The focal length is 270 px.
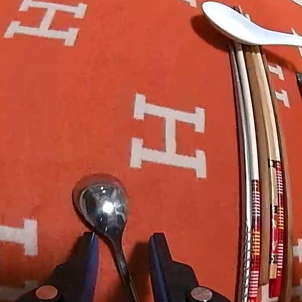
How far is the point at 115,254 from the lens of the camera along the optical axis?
0.124m

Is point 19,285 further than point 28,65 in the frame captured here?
No

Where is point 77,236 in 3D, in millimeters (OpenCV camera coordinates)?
(-35, 41, 122)

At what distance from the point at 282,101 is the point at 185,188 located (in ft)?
0.416

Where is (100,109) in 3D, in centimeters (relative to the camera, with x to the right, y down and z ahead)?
(-2.8, -2.3, 15.0)

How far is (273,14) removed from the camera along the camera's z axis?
10.47 inches

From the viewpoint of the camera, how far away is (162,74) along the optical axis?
173 millimetres

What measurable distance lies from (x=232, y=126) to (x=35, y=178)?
0.416 feet

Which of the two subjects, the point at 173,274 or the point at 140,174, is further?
the point at 140,174

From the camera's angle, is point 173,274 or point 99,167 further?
point 99,167

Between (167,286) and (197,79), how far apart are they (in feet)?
0.457

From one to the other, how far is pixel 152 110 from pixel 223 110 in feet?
0.172

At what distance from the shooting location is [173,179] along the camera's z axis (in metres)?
0.150

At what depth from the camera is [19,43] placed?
148 mm

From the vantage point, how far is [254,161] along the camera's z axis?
0.170 metres

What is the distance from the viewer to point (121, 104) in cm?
15.5

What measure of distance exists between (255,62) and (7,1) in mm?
197

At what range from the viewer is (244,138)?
0.174m

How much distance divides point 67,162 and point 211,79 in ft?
0.380

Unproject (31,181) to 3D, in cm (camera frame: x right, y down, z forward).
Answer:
(-5.8, 1.4, 12.4)

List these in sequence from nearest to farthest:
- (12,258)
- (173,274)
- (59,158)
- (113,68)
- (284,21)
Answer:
(173,274)
(12,258)
(59,158)
(113,68)
(284,21)

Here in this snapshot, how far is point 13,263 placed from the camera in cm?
10.8

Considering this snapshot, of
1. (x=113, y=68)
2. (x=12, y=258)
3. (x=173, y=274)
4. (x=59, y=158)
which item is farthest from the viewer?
(x=113, y=68)
